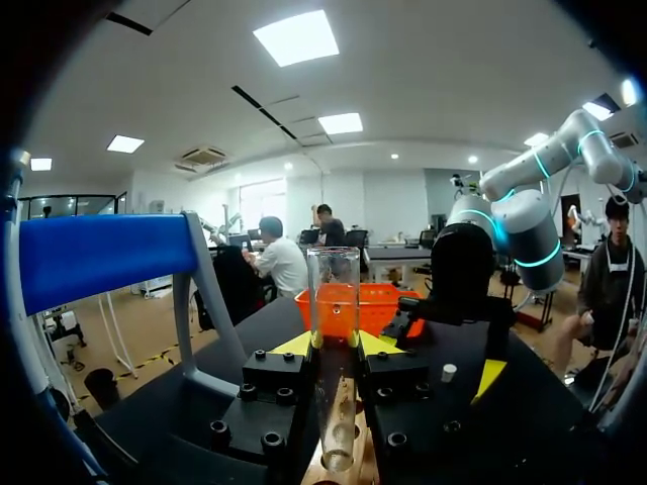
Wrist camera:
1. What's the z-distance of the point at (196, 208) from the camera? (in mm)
The point at (196, 208) sits about 4432 millimetres away.
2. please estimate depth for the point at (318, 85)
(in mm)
Approximately 1856 millimetres.
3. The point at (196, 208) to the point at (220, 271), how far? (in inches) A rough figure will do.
approx 174 inches
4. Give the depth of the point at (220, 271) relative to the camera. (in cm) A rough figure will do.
Depth: 116 centimetres.
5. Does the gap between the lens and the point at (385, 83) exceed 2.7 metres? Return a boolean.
False
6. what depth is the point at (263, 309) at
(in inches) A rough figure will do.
Somewhere near 25 inches.
